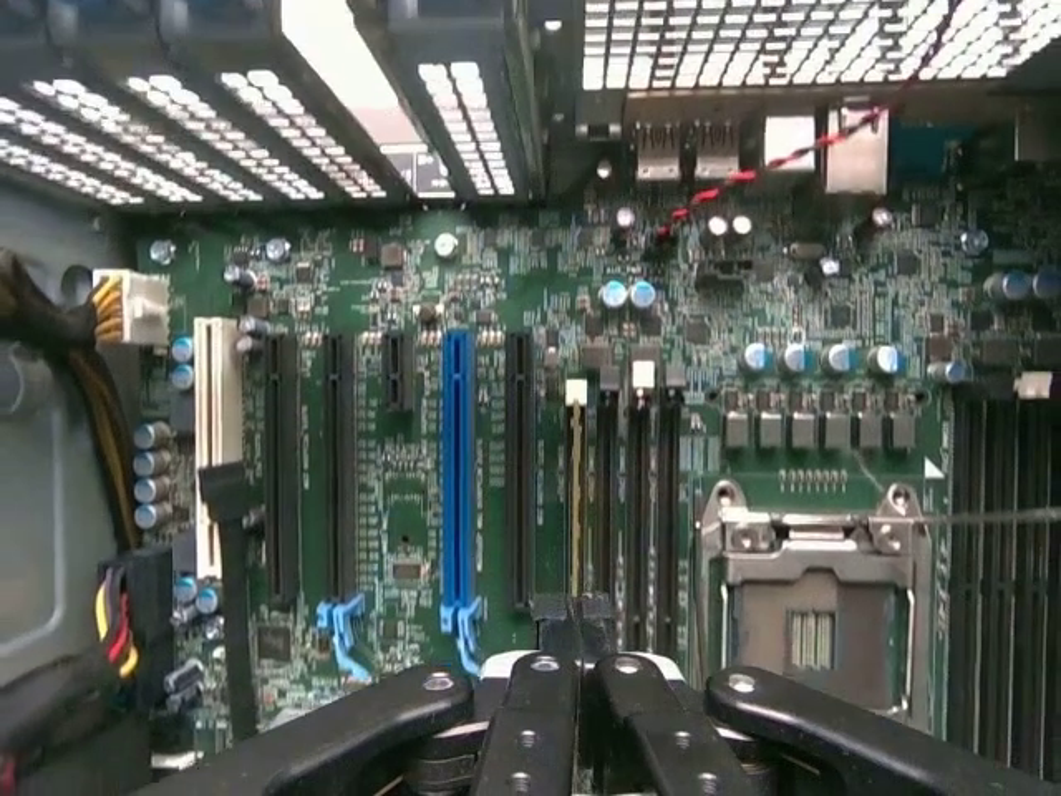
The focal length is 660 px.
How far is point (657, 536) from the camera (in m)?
0.218
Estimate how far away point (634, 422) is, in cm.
21.6
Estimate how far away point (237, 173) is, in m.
0.186
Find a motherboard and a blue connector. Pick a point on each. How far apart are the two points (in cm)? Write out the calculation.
Motherboard: at (494, 415), depth ~ 22.2 cm
Blue connector: at (461, 609), depth ~ 21.4 cm
Gap in the image plane ~ 6.4 cm
Depth gap = 22.2 - 21.4 = 0.8 cm
Straight-line distance = sqrt(gap in the image plane**2 + depth gap**2) = sqrt(6.4**2 + 0.8**2) = 6.4 cm
